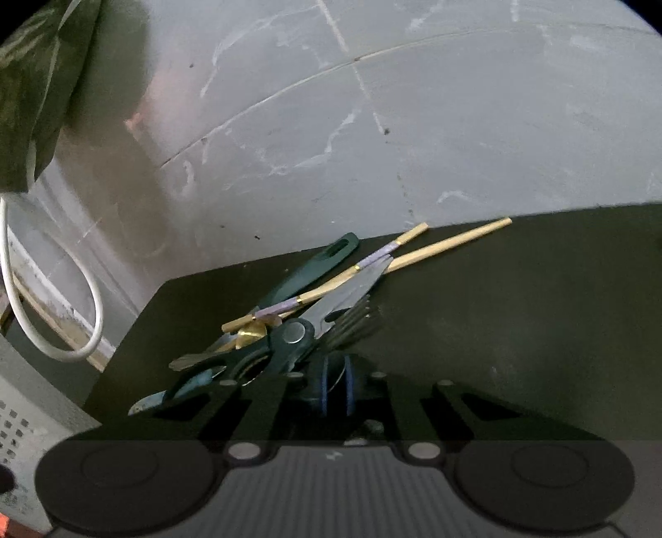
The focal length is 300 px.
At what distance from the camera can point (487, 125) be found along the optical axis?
0.541ft

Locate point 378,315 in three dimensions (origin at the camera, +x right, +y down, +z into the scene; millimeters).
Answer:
(27, 19, 191)

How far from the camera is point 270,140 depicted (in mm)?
218

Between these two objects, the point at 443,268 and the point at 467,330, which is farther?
the point at 443,268

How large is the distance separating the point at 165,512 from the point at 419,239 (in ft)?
0.76

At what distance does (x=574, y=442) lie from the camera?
0.155 feet

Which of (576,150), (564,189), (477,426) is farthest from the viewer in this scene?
(564,189)

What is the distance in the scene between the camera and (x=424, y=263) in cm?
20.8

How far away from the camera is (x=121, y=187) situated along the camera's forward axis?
29.4cm

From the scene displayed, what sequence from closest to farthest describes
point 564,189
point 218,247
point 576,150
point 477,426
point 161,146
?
point 477,426 < point 576,150 < point 564,189 < point 161,146 < point 218,247

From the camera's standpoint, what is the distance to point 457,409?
2.78 inches

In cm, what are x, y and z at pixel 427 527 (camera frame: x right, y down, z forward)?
(1.4, 3.8, 3.5)

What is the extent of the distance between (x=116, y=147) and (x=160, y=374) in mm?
252

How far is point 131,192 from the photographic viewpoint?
29.8 cm

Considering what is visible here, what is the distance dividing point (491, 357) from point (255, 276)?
22.7 centimetres

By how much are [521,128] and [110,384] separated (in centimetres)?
45.7

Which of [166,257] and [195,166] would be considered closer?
[195,166]

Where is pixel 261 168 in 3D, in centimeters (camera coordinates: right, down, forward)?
(-6.2, -9.9, 23.9)

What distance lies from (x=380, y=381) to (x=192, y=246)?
319 millimetres

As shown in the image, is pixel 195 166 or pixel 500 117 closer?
pixel 500 117

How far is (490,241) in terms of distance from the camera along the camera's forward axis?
0.20 metres

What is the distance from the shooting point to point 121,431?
50 millimetres

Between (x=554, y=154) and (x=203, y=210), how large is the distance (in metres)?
0.32
